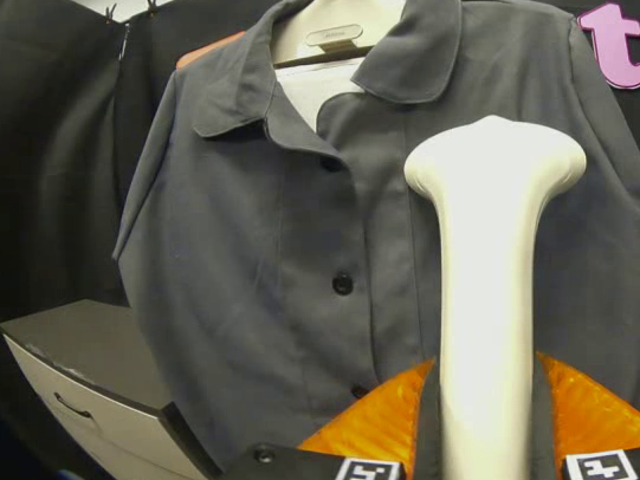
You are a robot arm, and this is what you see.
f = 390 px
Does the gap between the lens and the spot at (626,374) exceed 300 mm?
no

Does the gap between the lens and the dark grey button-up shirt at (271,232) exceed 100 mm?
yes

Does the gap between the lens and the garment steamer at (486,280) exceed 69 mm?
yes

